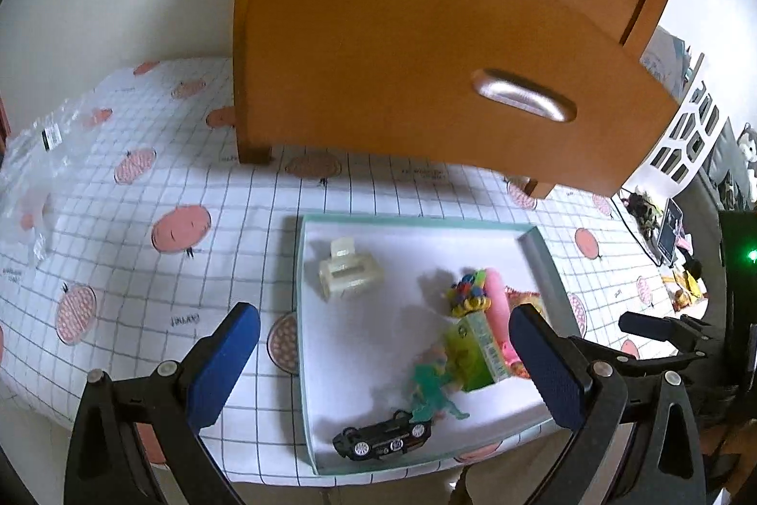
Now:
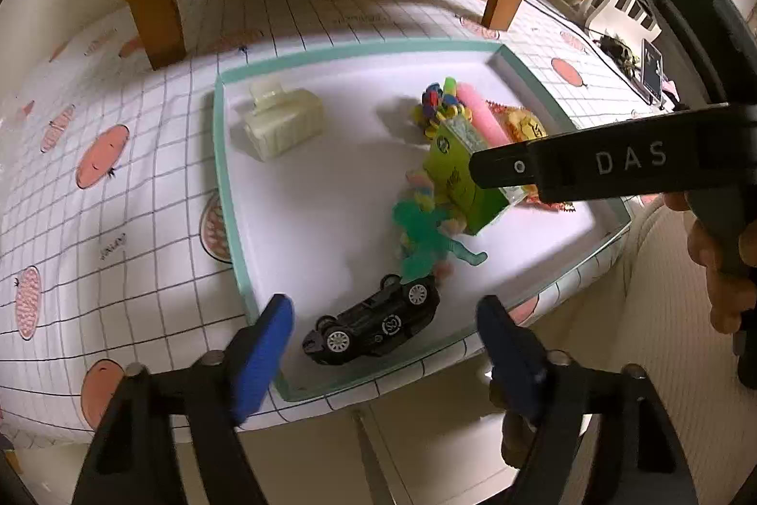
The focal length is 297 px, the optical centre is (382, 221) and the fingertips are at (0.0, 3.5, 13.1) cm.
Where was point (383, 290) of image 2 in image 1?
[395, 420]
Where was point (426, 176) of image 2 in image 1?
[444, 351]
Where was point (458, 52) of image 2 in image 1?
[497, 230]
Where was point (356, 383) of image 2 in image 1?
[359, 472]
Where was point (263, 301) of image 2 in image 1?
[311, 413]
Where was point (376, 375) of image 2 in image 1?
[374, 470]
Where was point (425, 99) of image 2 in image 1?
[459, 288]
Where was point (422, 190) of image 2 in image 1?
[438, 360]
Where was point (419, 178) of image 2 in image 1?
[438, 351]
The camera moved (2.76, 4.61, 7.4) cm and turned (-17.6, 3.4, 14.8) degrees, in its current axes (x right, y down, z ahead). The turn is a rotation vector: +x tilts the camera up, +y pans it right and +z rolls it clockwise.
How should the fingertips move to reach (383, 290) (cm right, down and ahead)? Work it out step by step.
Same point in image 1: (395, 420)
Lens distortion: too large to triangulate
Depth ≈ 14.2 cm
Right of the camera = (x − centre x) × depth ÷ focal length = (383 − 382) × 14.2 ÷ 297 = 0.0 cm
Down from the camera = (y − centre y) × depth ÷ focal length = (290 − 221) × 14.2 ÷ 297 = 3.3 cm
From the fingertips = (right, down, depth) − fingertips = (0.0, 3.3, 14.2) − (0.0, 3.5, 13.1) = (0.0, -0.2, 1.1) cm
Between the fingers? maybe
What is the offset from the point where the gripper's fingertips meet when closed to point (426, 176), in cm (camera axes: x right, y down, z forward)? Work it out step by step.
Same point in image 1: (444, 351)
Lens distortion: too large to triangulate
Depth ≈ 17.2 cm
Right of the camera = (x − centre x) × depth ÷ focal length = (426 − 382) × 17.2 ÷ 297 = 2.5 cm
Down from the camera = (y − centre y) × depth ÷ focal length = (176 − 221) × 17.2 ÷ 297 = -2.6 cm
From the fingertips = (right, down, depth) − fingertips = (2.5, -2.6, 17.2) − (0.0, 3.5, 13.1) = (2.5, -6.1, 4.1) cm
Between the fingers? no
